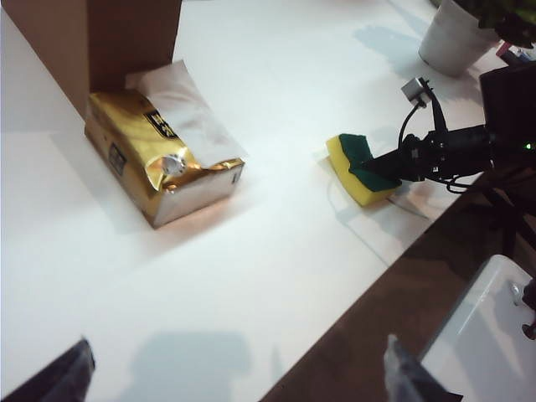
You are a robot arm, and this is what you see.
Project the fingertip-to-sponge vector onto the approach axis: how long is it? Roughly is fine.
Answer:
0.37 m.
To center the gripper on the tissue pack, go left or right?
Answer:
Left.
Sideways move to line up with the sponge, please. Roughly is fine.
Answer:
Right 0.12 m.
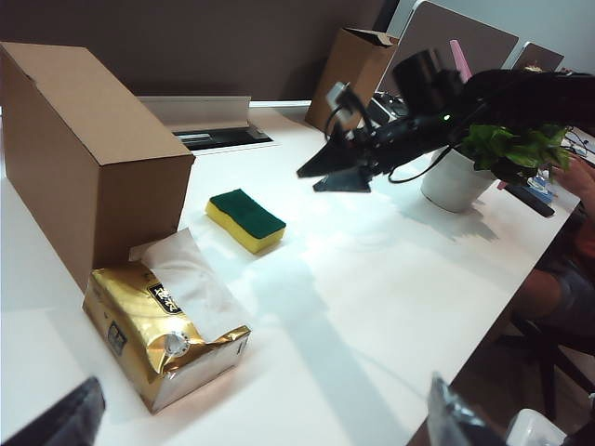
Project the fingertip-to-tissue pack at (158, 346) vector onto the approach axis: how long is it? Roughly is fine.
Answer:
0.20 m.
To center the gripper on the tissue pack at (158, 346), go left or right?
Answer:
Left.
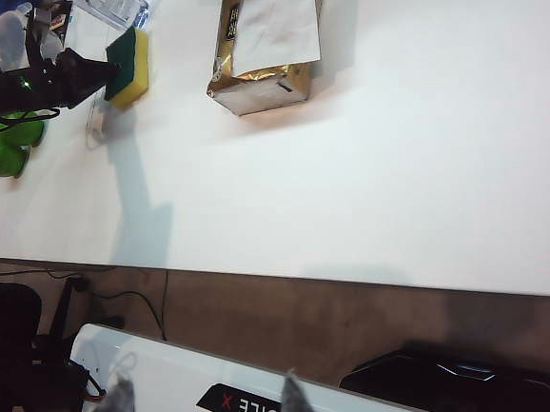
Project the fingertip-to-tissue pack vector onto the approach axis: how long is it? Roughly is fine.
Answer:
0.36 m.
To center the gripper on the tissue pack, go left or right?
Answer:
Right.
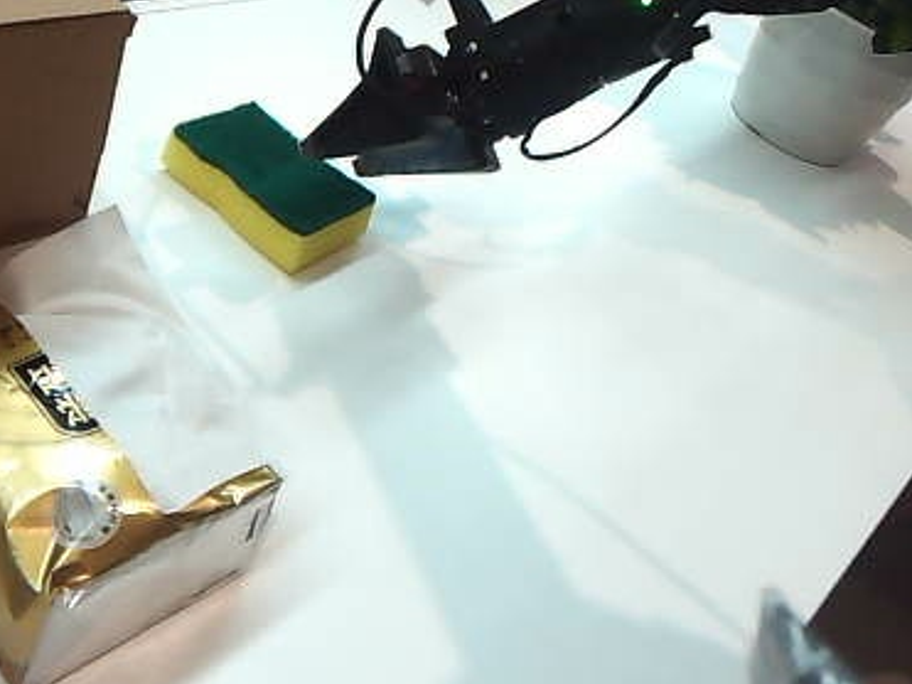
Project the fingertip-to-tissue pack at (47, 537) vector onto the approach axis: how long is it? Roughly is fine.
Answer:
0.20 m.
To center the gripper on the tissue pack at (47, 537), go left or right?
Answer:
Left.
